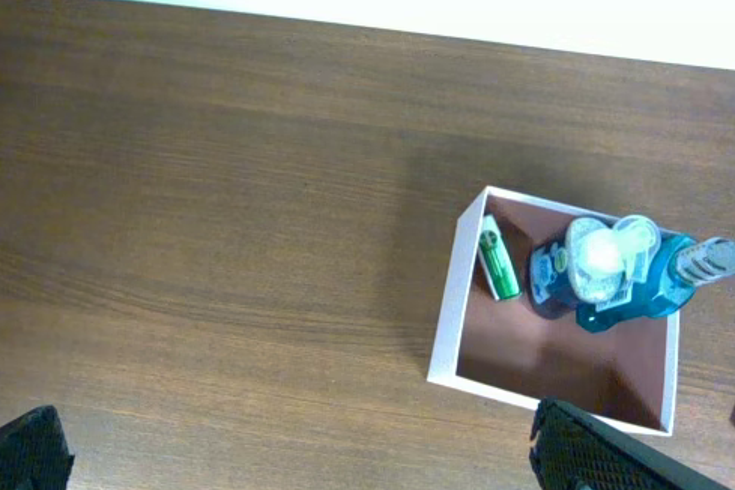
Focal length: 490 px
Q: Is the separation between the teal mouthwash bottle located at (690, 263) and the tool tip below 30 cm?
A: no
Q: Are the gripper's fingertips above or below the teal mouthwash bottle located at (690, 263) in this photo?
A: below
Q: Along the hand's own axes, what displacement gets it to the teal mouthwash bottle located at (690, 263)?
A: 29.9 cm right / 9.9 cm down / 26.9 cm forward
